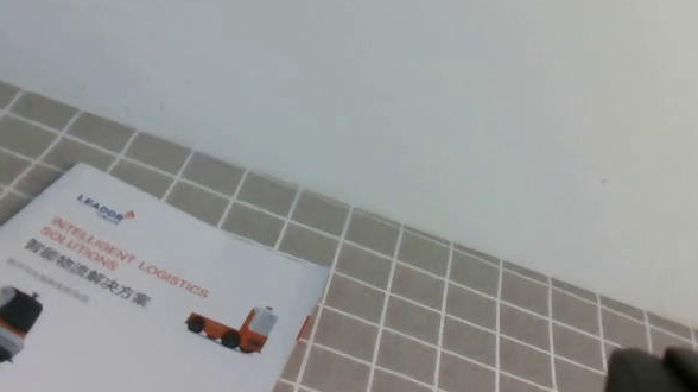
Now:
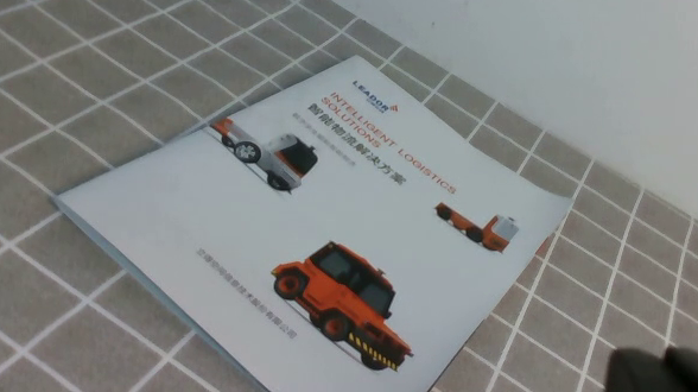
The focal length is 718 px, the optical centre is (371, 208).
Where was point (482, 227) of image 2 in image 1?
[238, 328]
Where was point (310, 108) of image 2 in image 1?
[28, 246]
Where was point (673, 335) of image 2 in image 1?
[441, 381]
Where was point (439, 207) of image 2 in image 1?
[191, 319]
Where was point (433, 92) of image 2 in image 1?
[177, 178]
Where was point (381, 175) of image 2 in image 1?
[120, 301]
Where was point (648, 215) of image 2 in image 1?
[410, 254]
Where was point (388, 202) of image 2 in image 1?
[131, 332]
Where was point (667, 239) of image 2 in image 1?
[430, 274]
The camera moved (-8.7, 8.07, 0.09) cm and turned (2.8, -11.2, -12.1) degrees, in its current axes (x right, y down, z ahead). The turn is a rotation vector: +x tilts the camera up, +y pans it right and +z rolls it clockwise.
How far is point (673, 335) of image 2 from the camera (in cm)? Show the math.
Match in image 1: (441, 381)
Lens distortion: small
Without the rotation = (441, 381) rotated by (-2.8, 11.2, 12.1) degrees = (544, 452)
Disparity in x = 544 − 673 = -129 px
Pixels from centre = 544 − 371 = 173 px
Depth = (focal length × move right − pixels from centre × move ahead) / disparity = (718 × (-8.7) − 173 × 0.09) / (-129) = (-6246.6 − 15.57) / (-129) = -6262.17 / (-129) = 48.5 cm
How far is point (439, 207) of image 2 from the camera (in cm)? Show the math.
Match in image 1: (191, 319)
Lens distortion: small
Without the rotation = (191, 319) rotated by (-2.8, 11.2, 12.1) degrees = (311, 326)
Disparity in x = 311 − 439 = -128 px
Pixels from centre = 311 − 371 = -60 px
Depth = (focal length × move right − pixels from centre × move ahead) / disparity = (718 × (-8.7) − (-60) × 0.09) / (-128) = (-6246.6 − (-5.4)) / (-128) = -6241.2 / (-128) = 48.8 cm
